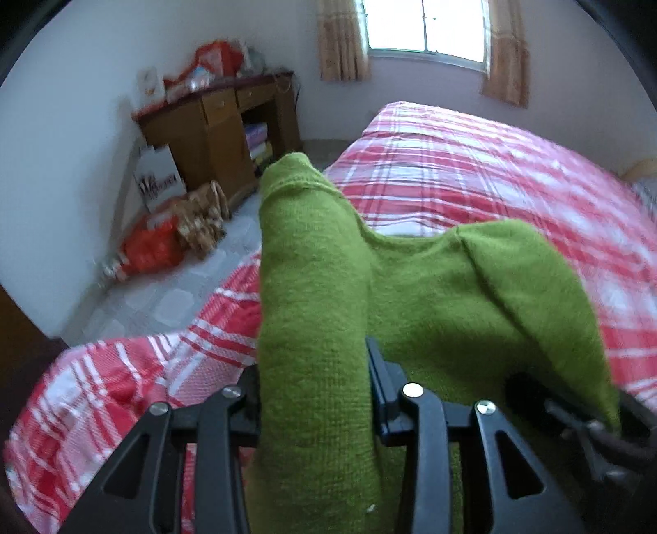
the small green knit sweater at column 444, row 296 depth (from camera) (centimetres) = 11.8
